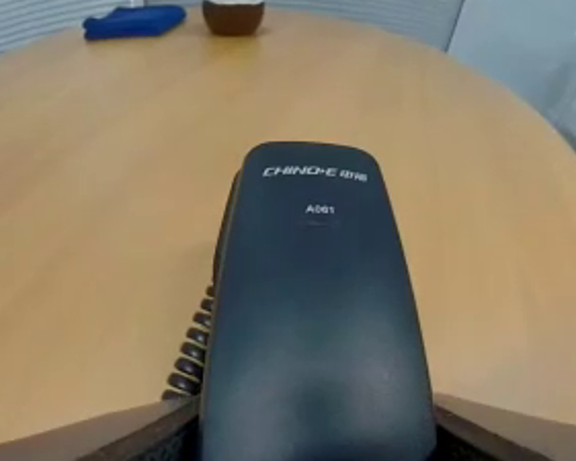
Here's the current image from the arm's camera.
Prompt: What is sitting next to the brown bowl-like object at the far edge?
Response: A blue item is next to it, just to its left.

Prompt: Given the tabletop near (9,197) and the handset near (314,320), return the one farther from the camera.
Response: the tabletop

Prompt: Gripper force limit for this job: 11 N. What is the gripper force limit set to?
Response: 11 N

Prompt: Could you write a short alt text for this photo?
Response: A dark corded phone handset seen close up above a round light-wood table.

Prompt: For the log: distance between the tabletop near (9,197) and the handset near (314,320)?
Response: 22.2 centimeters

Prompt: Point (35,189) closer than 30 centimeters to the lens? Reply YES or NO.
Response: YES

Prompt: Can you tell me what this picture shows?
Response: It shows a close view of a dark handset with a coiled cord and white lettering, with a wooden table behind it and a blue item and a brown bowl-like object near the far edge.

